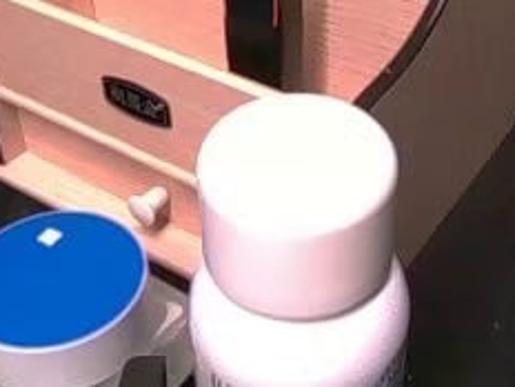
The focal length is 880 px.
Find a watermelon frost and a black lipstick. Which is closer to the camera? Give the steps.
Watermelon frost: pixel (52, 316), depth ≈ 23.5 cm
Black lipstick: pixel (263, 5), depth ≈ 26.3 cm
Comparison: 23.5 < 26.3
Closer: watermelon frost
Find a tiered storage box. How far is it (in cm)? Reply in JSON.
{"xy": [478, 43], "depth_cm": 30.5}
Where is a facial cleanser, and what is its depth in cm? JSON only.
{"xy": [298, 354], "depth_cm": 15.5}
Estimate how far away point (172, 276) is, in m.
0.323
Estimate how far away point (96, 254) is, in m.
0.252
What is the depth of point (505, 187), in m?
0.356
